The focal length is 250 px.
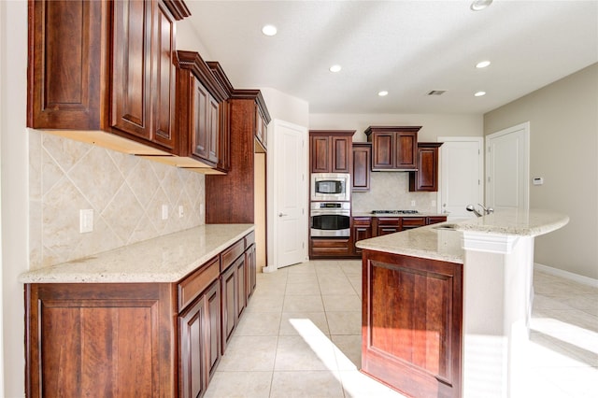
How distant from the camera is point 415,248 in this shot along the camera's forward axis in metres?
1.47

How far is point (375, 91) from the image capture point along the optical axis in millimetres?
4219

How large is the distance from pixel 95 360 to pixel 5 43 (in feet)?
4.26

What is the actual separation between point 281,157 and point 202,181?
1584 millimetres

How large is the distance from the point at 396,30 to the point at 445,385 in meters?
3.05

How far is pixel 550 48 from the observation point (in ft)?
9.75

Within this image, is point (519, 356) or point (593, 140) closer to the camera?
point (519, 356)

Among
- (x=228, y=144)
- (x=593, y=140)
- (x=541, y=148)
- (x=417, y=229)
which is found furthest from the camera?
(x=541, y=148)

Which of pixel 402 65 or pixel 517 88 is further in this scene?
pixel 517 88

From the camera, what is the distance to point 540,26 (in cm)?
258

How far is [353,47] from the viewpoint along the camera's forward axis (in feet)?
9.62

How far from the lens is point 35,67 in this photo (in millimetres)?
1030

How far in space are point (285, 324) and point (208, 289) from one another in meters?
1.20

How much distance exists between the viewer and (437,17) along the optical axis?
241cm

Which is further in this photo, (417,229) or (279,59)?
(279,59)

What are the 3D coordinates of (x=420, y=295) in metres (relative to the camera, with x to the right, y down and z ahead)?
(0.70, 0.55, 1.44)

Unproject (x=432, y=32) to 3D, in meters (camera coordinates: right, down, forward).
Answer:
(1.40, -1.75, 2.65)

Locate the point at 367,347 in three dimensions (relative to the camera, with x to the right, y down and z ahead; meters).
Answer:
(0.46, 0.99, 1.68)

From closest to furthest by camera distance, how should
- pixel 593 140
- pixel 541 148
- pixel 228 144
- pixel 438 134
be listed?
pixel 228 144
pixel 593 140
pixel 541 148
pixel 438 134

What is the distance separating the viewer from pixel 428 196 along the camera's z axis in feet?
17.7

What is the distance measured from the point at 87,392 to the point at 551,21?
14.9ft

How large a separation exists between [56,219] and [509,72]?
16.8 ft

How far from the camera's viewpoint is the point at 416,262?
1.45 meters
